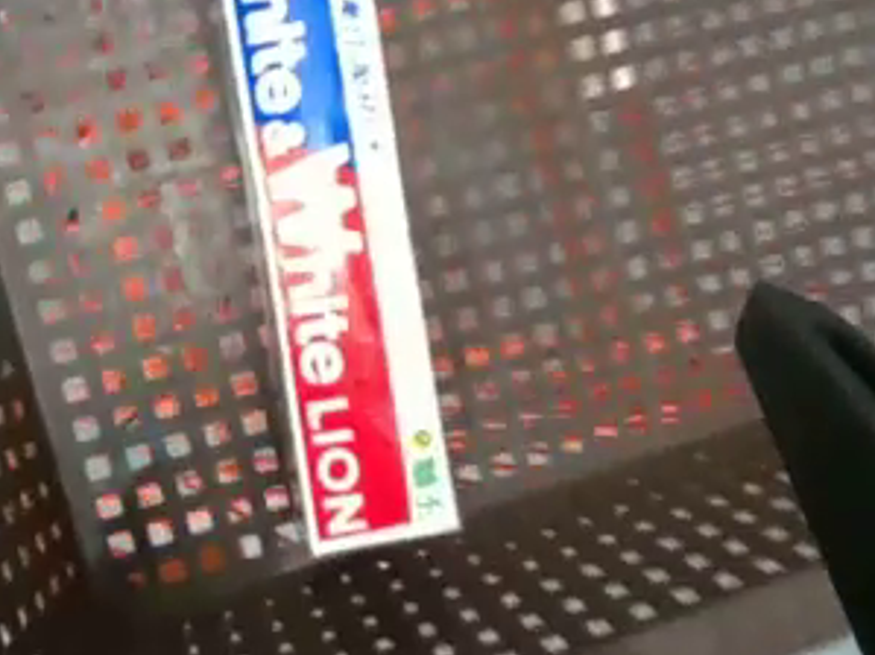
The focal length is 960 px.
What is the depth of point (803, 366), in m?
0.107
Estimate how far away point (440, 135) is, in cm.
28.6
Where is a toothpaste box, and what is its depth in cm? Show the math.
Location: (320, 220)
Endpoints: (250, 185), (395, 161)
Size in the image = √((395 − 250)² + (185 − 161)²) = 147 px
Physical size ≈ 3.4 cm
Depth = focal length × physical size ÷ size in the image = 960 × 3.4 ÷ 147 = 22.2 cm
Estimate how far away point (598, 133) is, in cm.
29.4
